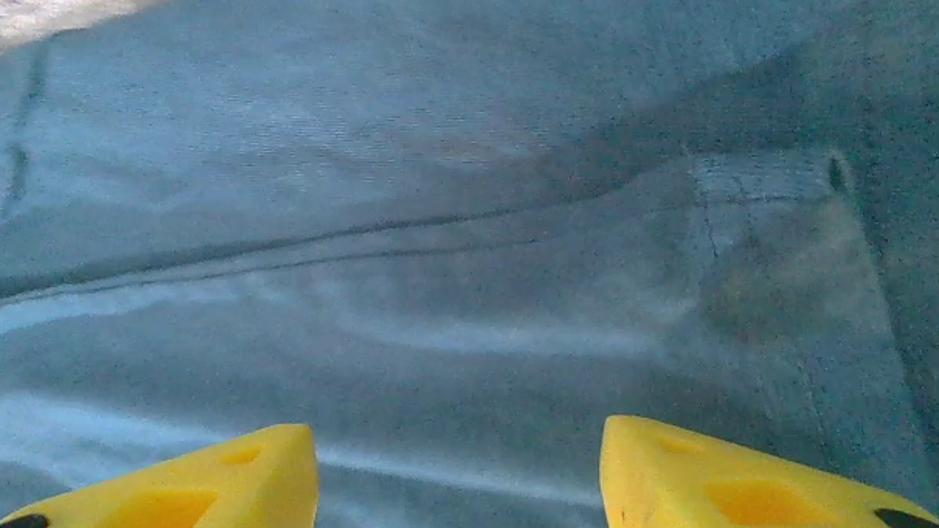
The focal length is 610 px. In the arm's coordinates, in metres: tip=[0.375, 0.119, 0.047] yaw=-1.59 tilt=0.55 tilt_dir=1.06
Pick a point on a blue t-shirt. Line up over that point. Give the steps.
Blue t-shirt: at (419, 142)
Where the gripper would land: (533, 369)
Gap right in the picture ≈ -0.024 m
Gap up in the picture ≈ 0.045 m
Picture right, in the arm's axes = (cos(yaw), sin(yaw)) = (cos(-1.59), sin(-1.59)) = (-0.019, -1.000)
Picture up, in the arm's axes = (-sin(yaw), cos(yaw)) = (1.000, -0.019)
Move = gap right × picture right + gap up × picture up = -0.024 × (-0.019, -1.000) + 0.045 × (1.000, -0.019) = (0.045, 0.023) m
Target = tip + move = (0.375, 0.119) + (0.045, 0.023) = (0.420, 0.142) m
Distance to move = √(0.045² + 0.023²) = 0.051 m
Lined up before the move (within 0.02 m)? 0.051 ≥ 0.02, so no
